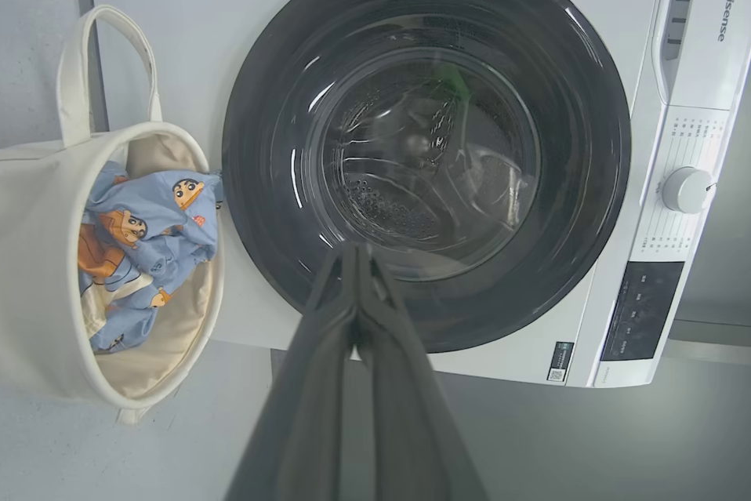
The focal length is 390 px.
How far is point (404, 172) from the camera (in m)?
0.567
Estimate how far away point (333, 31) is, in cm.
48.0
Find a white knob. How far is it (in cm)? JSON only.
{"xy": [691, 188], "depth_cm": 52.0}
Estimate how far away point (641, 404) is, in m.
1.265
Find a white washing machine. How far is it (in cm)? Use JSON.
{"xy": [453, 96], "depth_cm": 52.7}
